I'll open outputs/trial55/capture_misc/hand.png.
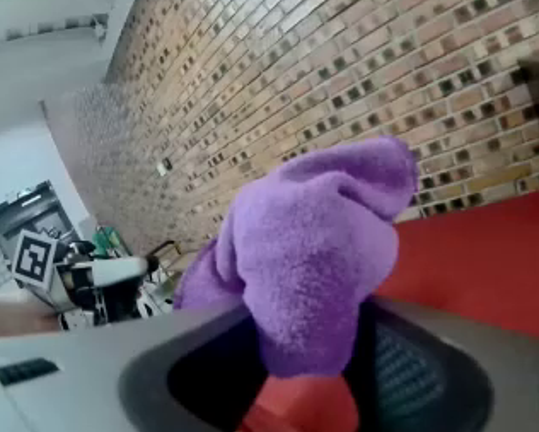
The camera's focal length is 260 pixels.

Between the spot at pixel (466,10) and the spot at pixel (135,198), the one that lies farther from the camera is the spot at pixel (135,198).
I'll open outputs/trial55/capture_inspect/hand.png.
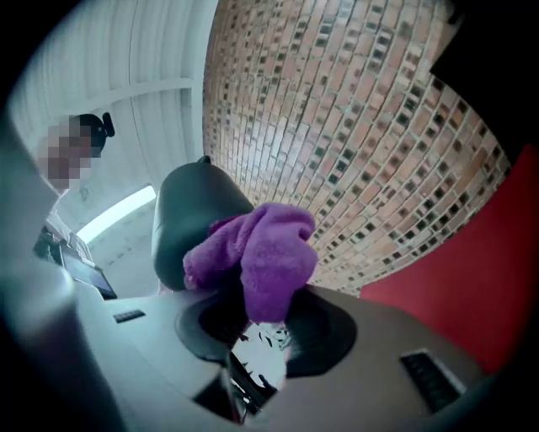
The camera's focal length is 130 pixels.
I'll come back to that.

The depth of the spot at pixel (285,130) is 61.0 centimetres.
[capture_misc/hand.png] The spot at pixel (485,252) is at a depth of 44.2 centimetres.
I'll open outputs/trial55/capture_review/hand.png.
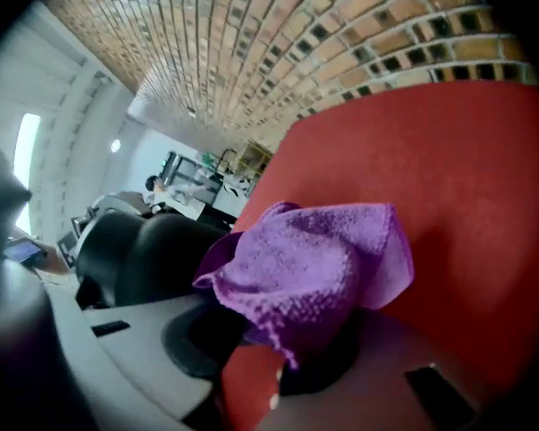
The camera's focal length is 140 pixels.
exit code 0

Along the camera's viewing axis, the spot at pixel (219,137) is 184.4 centimetres out.
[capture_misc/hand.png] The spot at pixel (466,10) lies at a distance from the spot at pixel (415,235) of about 69.6 centimetres.
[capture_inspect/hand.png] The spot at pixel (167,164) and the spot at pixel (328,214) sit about 202.9 centimetres from each other.
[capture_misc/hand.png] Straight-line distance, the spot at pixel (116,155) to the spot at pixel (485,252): 329.7 centimetres.
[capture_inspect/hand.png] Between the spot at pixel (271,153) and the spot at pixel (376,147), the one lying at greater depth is the spot at pixel (271,153).
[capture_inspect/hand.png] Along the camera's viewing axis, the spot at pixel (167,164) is 143.1 centimetres out.
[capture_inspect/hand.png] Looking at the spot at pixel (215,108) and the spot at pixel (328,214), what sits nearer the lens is the spot at pixel (328,214).
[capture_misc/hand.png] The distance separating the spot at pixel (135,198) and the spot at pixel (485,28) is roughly 339.4 centimetres.
